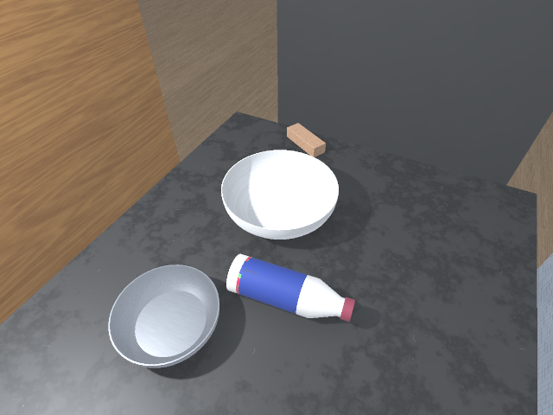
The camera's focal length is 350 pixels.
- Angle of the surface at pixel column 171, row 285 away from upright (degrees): 50°
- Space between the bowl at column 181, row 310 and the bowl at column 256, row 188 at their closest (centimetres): 9.4 centimeters
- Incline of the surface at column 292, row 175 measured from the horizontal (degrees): 39°
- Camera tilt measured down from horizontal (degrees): 46°
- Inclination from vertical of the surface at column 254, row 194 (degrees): 63°
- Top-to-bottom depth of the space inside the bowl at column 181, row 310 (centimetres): 3.4 centimeters
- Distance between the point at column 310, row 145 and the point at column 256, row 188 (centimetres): 16.2 centimeters
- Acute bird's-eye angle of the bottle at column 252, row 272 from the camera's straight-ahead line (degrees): 68°
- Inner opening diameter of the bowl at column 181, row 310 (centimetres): 13.9 centimeters
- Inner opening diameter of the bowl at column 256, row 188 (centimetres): 19.4 centimeters
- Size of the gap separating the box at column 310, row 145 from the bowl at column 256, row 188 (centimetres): 7.9 centimeters
